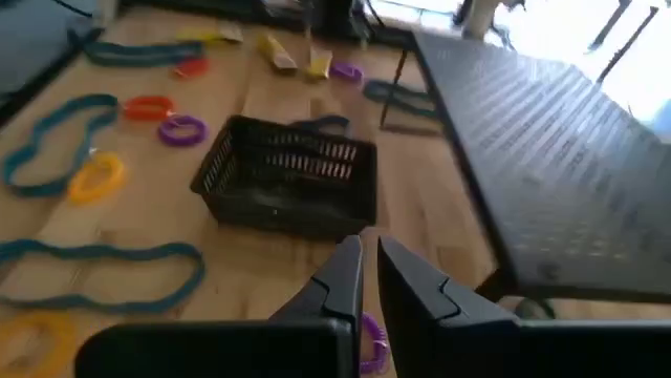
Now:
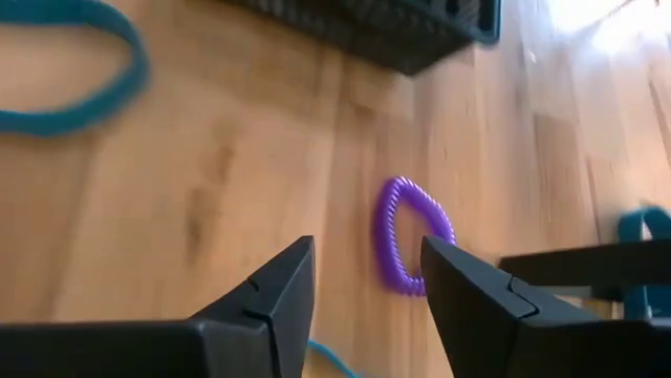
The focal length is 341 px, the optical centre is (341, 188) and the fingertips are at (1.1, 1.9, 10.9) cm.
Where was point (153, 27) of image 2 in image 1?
[206, 246]
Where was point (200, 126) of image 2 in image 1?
[230, 291]
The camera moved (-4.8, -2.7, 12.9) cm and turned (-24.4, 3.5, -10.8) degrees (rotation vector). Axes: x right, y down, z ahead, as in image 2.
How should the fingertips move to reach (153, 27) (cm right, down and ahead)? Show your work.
Match in image 1: (206, 246)
Lens distortion: small
Without the rotation = (206, 246) rotated by (24.4, -3.5, 10.8) degrees = (181, 68)
Parallax in y = 68 - 27 = 41 px
Pixels from centre = 68 - 188 = -120 px
Depth = (focal length * move down - pixels from centre * move ahead) / parallax = (341 * (-2.7) - (-120) * 12.9) / 41 = (-920.7 - (-1548)) / 41 = 627.3 / 41 = 15.3 cm
Right of the camera: about -8.6 cm
Down from the camera: about -7.3 cm
From the fingertips = (right, down, depth) - fingertips = (-8.6, -7.3, 15.3) - (1.1, 1.9, 10.9) = (-9.7, -9.2, 4.4) cm
Between the fingers? no
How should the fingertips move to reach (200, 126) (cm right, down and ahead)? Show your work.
Match in image 1: (230, 291)
Lens distortion: small
Without the rotation = (230, 291) rotated by (24.4, -3.5, 10.8) degrees = (205, 119)
Parallax in y = 119 - 126 = -7 px, too small to triangulate
Depth: about 14.2 cm
Right of the camera = (x - centre x) * depth / focal length = (200 - 341) * 14.2 / 341 = -5.9 cm
Down from the camera = (y - centre y) * depth / focal length = (126 - 188) * 14.2 / 341 = -2.6 cm
From the fingertips = (right, down, depth) - fingertips = (-5.9, -2.6, 14.2) - (1.1, 1.9, 10.9) = (-7.0, -4.5, 3.3) cm
Between the fingers? no
